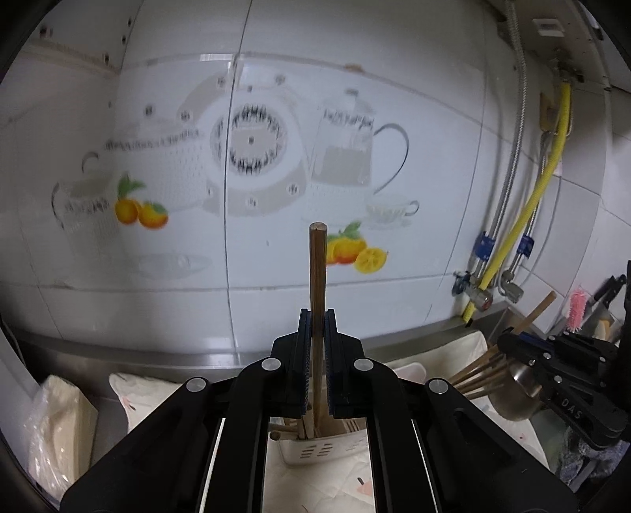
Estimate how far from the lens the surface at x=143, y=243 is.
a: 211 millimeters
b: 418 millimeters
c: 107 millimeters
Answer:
a
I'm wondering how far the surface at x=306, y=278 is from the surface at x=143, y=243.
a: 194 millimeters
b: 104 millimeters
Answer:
a
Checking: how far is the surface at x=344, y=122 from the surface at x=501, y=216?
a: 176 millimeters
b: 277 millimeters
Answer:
b
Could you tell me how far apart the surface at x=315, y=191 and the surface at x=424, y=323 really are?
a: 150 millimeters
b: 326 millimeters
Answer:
b
